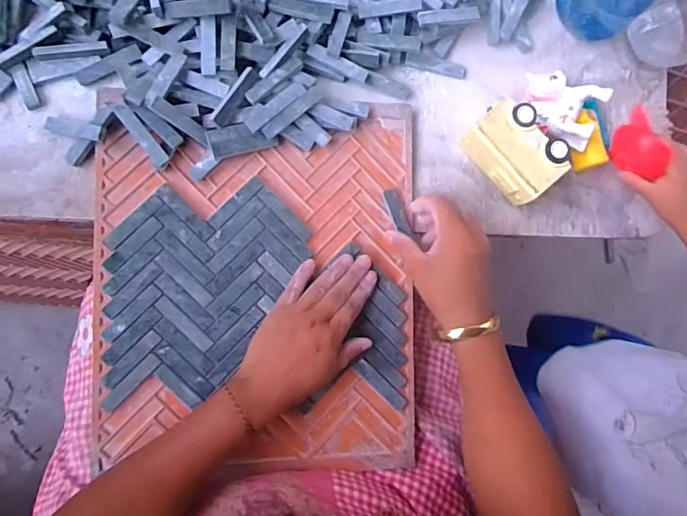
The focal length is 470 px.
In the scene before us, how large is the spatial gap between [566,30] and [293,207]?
0.365m

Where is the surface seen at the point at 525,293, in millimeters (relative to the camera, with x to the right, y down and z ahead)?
(388, 75, 1008)

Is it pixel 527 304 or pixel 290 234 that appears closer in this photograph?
pixel 290 234

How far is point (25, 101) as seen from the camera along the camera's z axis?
44.2 centimetres

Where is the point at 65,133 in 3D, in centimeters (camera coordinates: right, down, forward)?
(-26.0, -11.6, 44.3)

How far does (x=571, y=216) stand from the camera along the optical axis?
20.09 inches

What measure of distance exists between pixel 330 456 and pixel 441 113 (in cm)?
37.0

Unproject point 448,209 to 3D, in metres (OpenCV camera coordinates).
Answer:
(0.094, -0.044, 0.424)

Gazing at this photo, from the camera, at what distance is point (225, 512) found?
0.387m

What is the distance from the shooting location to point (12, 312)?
80.1 cm

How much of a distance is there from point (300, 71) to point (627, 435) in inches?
17.81

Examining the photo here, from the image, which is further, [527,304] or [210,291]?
[527,304]

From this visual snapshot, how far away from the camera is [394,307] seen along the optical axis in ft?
1.560

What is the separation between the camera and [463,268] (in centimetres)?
41.0

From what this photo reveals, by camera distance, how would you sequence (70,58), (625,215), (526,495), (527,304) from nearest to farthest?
(526,495) < (70,58) < (625,215) < (527,304)

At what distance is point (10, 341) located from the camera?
801mm

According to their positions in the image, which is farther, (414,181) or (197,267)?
(414,181)

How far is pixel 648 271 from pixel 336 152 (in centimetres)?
90.0

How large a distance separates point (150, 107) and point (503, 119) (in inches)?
12.89

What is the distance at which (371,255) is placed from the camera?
0.478 m

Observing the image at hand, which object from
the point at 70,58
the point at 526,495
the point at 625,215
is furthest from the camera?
the point at 625,215

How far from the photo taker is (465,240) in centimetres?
40.7

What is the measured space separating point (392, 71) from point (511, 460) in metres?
0.390
